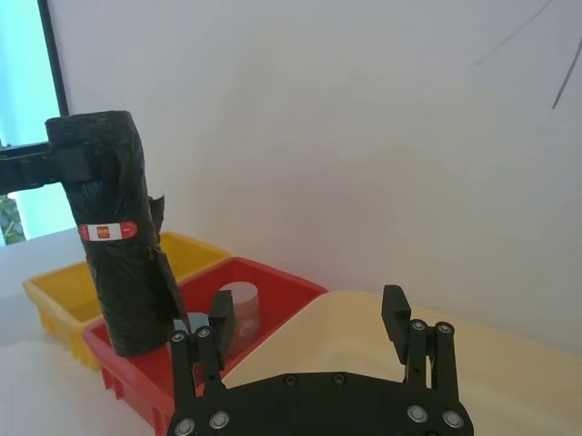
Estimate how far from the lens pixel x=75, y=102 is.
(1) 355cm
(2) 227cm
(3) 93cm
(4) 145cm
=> 3
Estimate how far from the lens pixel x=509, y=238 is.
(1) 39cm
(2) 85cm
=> 1
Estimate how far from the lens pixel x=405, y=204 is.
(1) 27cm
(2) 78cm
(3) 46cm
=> 3
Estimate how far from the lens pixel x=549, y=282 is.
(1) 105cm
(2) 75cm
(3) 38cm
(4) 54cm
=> 3
